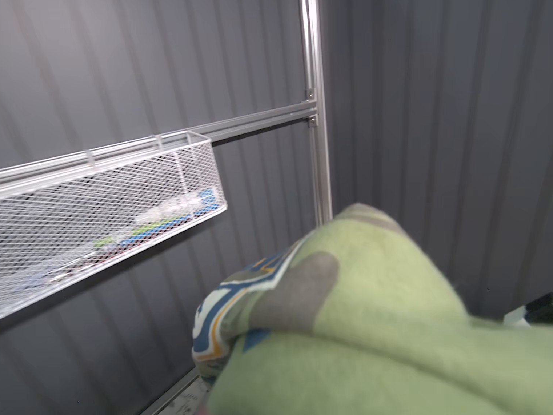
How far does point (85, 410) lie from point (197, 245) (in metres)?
0.322

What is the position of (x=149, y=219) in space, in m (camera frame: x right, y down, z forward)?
(-0.195, 0.017, 0.369)

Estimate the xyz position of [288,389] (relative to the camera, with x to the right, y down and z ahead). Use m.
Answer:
(0.003, 0.045, 0.065)

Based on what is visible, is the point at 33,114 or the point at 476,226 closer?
the point at 33,114

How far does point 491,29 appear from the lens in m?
0.387

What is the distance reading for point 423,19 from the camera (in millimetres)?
442

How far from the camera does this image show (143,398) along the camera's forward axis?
499 mm

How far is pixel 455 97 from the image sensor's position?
449mm

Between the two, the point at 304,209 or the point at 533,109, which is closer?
the point at 533,109

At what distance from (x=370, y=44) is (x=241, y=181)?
0.387 meters

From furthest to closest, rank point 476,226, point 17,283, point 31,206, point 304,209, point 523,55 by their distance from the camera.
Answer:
point 304,209 > point 476,226 > point 523,55 > point 31,206 > point 17,283

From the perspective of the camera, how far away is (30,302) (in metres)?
0.249

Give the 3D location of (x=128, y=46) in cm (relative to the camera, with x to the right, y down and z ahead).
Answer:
(-22.5, -22.8, 36.1)

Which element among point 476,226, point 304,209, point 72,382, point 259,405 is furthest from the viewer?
point 304,209

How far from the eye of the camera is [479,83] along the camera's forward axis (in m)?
0.420

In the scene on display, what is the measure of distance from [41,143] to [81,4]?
18.2 cm

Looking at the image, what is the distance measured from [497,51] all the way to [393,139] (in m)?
0.201

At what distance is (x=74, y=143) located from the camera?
342 mm

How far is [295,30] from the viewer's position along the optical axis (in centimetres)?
57.2

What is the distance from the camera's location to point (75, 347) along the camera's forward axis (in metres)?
0.395

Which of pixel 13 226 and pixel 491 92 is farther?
pixel 491 92

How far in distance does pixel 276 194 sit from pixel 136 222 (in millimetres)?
361

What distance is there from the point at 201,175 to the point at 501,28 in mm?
503
